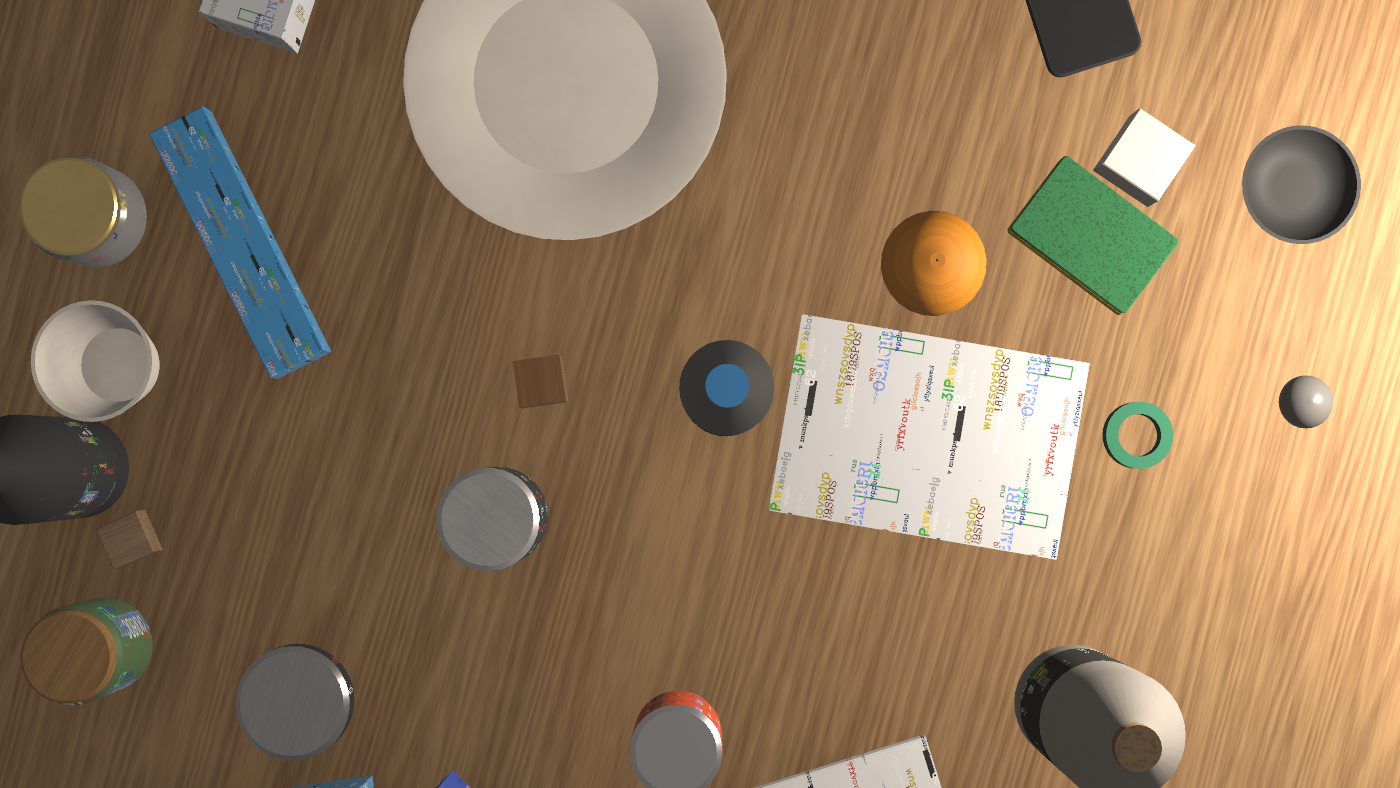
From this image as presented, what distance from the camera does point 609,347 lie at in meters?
2.031

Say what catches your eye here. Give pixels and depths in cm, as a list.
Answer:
- box (239, 242): 199.6 cm
- can (676, 742): 190.3 cm

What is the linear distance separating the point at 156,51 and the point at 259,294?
0.209 meters

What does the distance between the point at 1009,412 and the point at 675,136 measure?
326 mm

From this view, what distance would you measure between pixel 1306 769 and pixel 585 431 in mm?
600

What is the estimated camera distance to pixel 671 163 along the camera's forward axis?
6.628ft

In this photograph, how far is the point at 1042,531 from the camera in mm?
2005

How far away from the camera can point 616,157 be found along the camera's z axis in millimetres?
2030

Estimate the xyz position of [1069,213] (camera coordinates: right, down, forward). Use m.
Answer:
(0.276, -0.135, 2.006)

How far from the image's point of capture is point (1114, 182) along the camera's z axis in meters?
2.022

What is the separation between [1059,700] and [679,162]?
506mm

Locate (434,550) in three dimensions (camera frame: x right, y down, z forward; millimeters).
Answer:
(-201, 118, 2028)

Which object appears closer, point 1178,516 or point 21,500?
point 21,500

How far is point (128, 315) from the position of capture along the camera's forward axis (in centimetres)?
194.2

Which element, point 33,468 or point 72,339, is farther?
point 72,339

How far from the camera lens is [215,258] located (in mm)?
1996

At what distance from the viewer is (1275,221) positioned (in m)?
2.024
